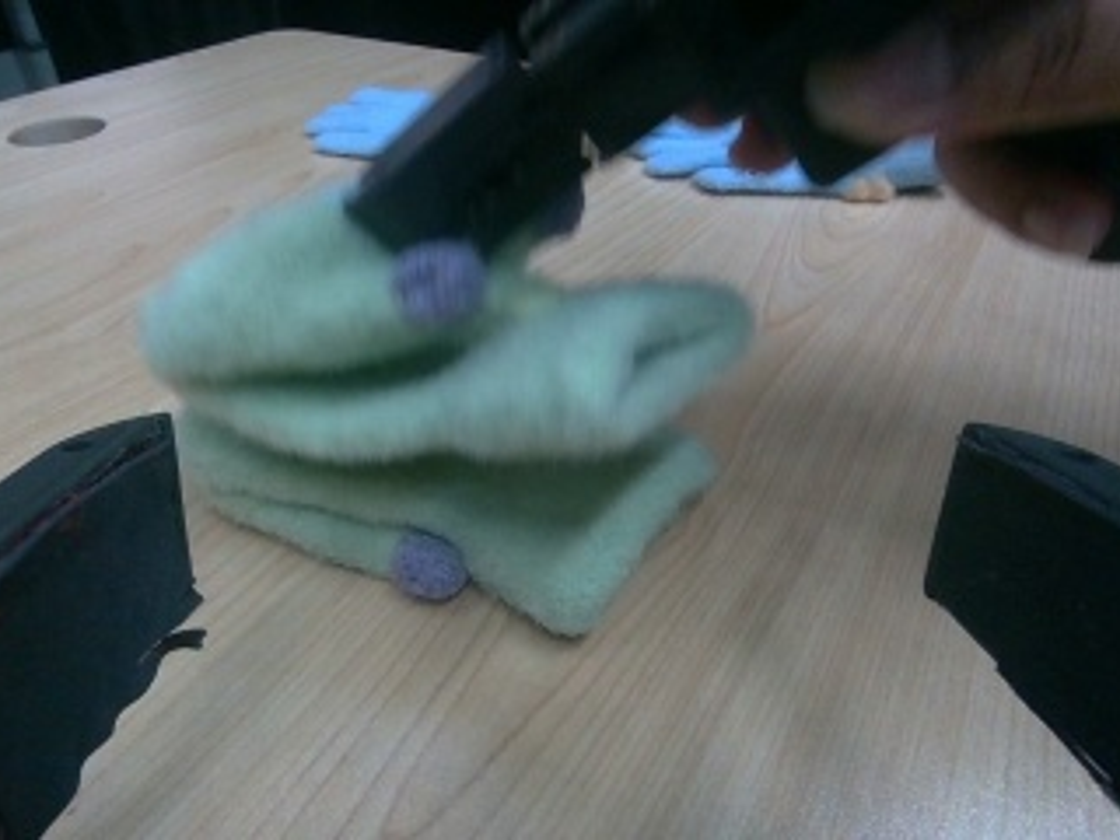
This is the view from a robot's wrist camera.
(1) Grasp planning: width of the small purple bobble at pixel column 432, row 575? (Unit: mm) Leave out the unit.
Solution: 15
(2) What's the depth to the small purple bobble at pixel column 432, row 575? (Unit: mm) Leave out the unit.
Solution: 151
